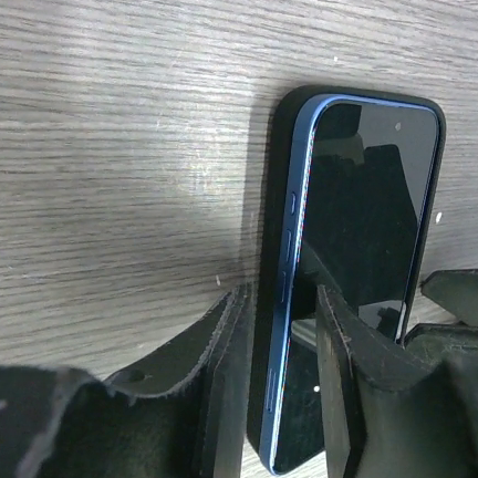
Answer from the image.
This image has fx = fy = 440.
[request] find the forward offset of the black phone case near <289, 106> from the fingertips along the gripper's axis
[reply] Approx. 1.5 in.
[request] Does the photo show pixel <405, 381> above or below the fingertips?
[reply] Below.
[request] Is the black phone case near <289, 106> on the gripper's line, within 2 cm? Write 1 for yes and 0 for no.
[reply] 0
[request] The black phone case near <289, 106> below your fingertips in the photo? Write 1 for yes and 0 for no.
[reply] 0.
